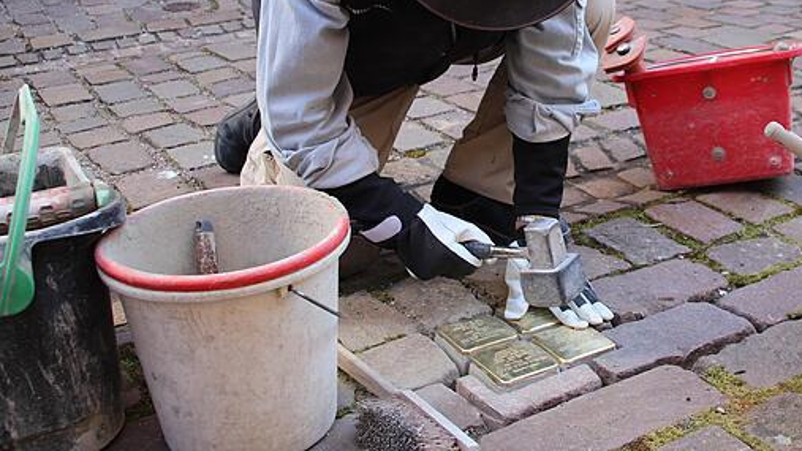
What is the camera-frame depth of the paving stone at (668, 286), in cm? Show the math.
Edge pixels: (605, 302), (718, 272)
Physical size across the view ~ 29.6 cm
Size in pixels = sqrt((718 - 605)**2 + (302 - 272)**2) = 117 px
Focal length ~ 1080 px
Depth = focal length * physical size / size in pixels = 1080 * 29.6 / 117 = 273.2 cm
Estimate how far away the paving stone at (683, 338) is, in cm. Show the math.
Edge pixels: (593, 367), (744, 318)
Physical size across the view ~ 36.6 cm
Size in pixels = sqrt((744 - 593)**2 + (367 - 318)**2) = 159 px
Depth = focal length * physical size / size in pixels = 1080 * 36.6 / 159 = 248.6 cm
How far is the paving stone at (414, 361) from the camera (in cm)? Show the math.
Edge pixels: (358, 354), (458, 374)
Physical size across the view ~ 22.4 cm
Size in pixels = sqrt((458 - 358)**2 + (374 - 354)**2) = 102 px
Depth = focal length * physical size / size in pixels = 1080 * 22.4 / 102 = 237.2 cm
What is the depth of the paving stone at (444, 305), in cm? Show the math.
Edge pixels: (386, 292), (490, 310)
Physical size across the view ~ 25.8 cm
Size in pixels = sqrt((490 - 386)**2 + (310 - 292)**2) = 106 px
Depth = focal length * physical size / size in pixels = 1080 * 25.8 / 106 = 262.9 cm
